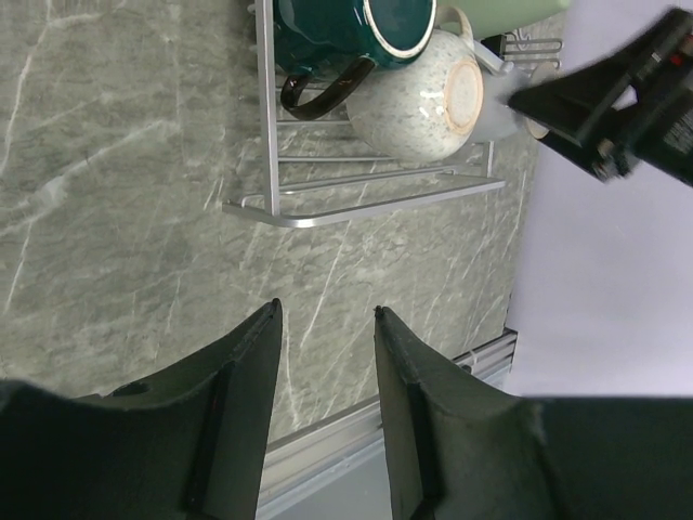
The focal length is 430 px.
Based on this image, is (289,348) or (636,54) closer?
(636,54)

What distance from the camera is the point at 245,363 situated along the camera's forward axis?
9.6 cm

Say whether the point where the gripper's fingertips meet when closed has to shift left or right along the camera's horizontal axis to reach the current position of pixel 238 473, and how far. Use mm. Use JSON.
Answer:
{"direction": "left", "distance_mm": 17}

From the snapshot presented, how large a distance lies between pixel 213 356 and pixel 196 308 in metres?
0.27

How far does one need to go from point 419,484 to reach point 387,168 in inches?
16.85

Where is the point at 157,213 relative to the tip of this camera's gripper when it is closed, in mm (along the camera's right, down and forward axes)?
(-131, -53, 158)

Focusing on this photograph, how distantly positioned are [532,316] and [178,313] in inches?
28.00

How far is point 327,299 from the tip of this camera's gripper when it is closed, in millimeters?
306

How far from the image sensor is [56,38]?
9.57 inches

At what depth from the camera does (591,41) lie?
0.71m

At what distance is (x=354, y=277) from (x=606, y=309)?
0.53 meters

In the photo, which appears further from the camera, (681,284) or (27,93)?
(681,284)

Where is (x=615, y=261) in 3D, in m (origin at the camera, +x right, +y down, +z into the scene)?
(0.464, -0.002, 0.720)

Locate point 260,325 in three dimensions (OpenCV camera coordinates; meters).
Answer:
(-0.023, 0.017, 0.118)

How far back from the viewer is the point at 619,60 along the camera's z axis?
0.984ft

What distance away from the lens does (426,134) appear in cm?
30.6

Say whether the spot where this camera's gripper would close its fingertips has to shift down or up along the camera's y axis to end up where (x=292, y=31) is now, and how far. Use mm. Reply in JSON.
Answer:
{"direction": "up", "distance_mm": 162}

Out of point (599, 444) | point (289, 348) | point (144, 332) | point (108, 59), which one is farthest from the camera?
point (289, 348)

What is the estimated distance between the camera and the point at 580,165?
1.294ft

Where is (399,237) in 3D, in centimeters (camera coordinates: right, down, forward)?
(6.5, -3.0, 51.3)

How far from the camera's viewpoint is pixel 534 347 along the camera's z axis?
0.84 m

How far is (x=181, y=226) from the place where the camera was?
0.32 metres

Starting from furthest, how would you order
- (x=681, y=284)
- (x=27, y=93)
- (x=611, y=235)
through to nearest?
(x=611, y=235) > (x=681, y=284) > (x=27, y=93)

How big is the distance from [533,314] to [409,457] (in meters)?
0.84

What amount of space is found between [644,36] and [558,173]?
510 mm

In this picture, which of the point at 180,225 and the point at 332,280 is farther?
the point at 332,280

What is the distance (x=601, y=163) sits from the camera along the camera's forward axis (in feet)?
1.14
